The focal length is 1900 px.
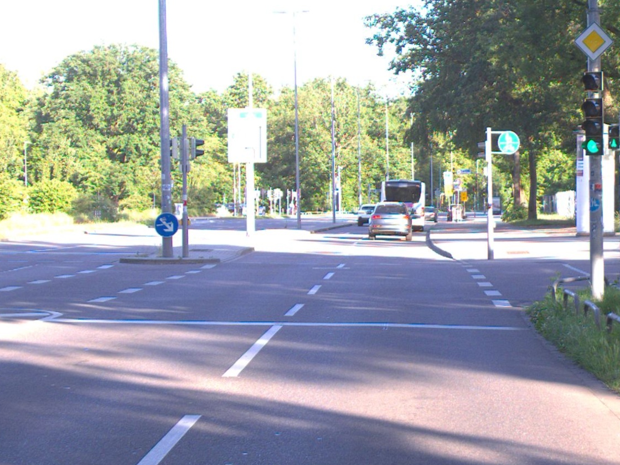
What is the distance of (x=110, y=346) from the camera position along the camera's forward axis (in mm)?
19421

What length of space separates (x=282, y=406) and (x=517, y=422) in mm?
1934

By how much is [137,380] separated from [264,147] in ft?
195

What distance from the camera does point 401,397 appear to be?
14881 millimetres

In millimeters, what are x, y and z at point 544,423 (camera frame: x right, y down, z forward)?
(1669, 1345, 13424)

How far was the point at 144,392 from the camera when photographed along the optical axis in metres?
15.2

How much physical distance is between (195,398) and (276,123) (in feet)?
200

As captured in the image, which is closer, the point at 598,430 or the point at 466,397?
the point at 598,430

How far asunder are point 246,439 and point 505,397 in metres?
3.46

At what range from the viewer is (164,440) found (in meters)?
12.3

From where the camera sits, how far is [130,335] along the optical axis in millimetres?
21362

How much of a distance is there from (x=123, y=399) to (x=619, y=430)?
3974 mm

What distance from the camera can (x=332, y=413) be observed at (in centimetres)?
1388

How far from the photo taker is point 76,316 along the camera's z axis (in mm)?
24353

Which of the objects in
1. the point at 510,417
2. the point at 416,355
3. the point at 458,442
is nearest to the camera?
the point at 458,442

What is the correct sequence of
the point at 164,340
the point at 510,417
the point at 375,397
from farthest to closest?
the point at 164,340 → the point at 375,397 → the point at 510,417

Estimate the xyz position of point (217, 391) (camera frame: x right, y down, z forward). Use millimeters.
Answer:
(-739, 1267, 15239)

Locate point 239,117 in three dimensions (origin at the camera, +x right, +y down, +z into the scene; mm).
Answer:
(-2794, -4533, 75518)

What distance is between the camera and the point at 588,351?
61.0 feet

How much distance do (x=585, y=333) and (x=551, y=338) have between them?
1.68 m

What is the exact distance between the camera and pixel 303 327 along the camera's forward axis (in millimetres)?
22578

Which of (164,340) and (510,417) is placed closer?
(510,417)

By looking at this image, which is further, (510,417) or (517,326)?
(517,326)
